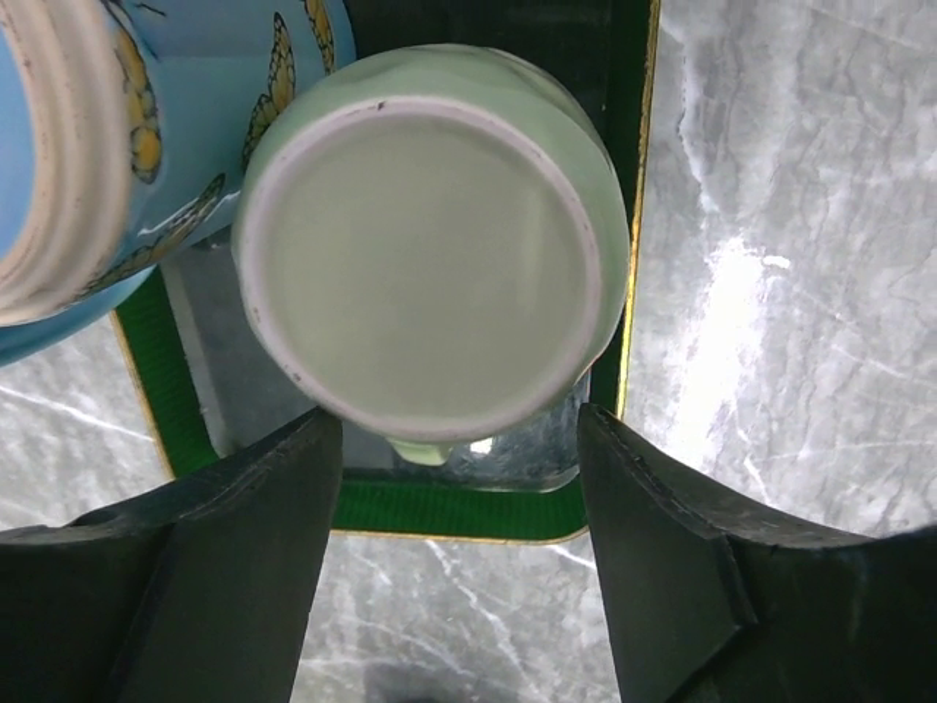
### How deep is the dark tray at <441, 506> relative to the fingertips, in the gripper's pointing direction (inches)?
1.0

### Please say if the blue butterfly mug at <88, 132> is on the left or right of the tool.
left

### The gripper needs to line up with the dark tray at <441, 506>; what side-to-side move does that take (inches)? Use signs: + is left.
0.4

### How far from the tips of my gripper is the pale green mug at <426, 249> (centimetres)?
5.8

